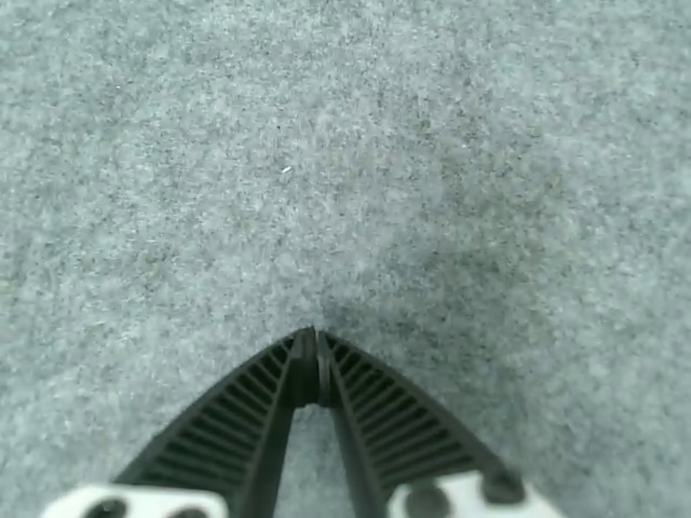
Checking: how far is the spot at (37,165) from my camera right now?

16.8 centimeters

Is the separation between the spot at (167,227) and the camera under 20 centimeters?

yes

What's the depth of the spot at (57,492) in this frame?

13.9 centimeters

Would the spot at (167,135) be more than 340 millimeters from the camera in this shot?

no

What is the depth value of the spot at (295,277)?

16.2 centimeters

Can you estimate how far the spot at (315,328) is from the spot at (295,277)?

1.8 centimeters

